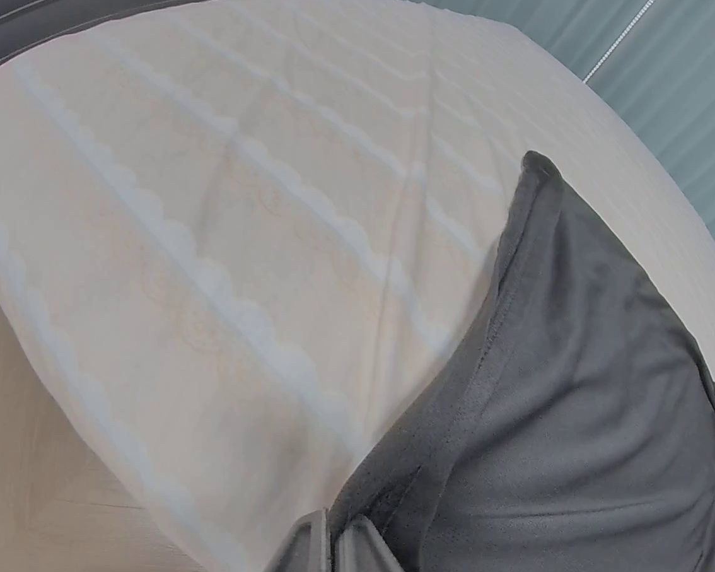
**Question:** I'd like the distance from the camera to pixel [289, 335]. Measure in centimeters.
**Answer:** 14.1 cm

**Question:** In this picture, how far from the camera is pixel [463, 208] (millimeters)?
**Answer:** 230 mm

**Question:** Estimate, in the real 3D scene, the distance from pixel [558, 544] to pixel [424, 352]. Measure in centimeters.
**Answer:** 12.5 cm

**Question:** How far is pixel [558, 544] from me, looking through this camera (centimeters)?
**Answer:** 11.8 cm

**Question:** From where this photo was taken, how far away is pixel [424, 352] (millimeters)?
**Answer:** 160 mm

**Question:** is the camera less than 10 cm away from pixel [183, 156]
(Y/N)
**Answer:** N

